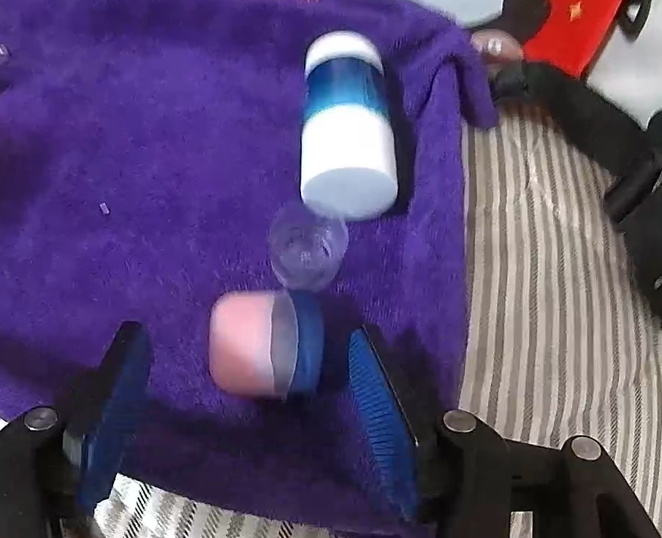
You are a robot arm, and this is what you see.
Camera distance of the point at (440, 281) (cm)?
13.9
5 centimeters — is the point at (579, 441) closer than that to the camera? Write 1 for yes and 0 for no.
0
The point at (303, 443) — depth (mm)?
140
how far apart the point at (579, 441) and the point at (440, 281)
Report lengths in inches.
2.9
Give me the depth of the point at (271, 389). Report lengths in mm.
132
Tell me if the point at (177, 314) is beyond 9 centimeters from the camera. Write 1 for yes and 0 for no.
1
